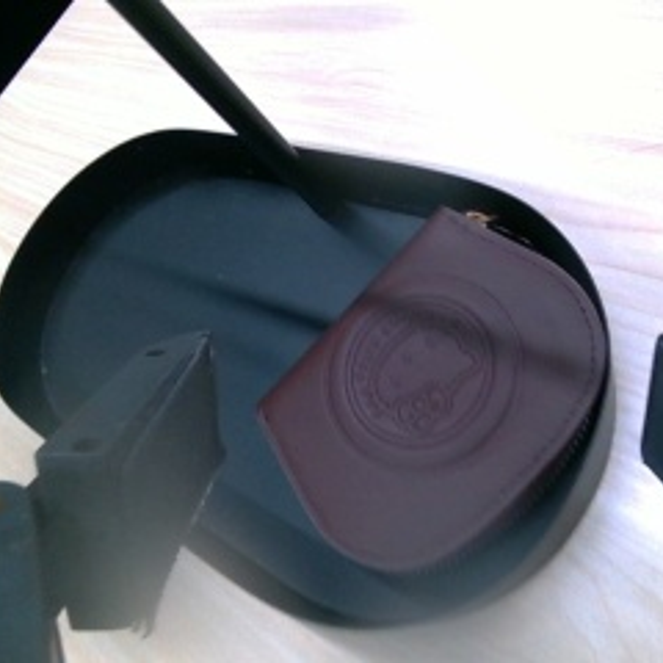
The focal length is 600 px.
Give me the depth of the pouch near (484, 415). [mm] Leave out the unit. 172
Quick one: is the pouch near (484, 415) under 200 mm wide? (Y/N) Y
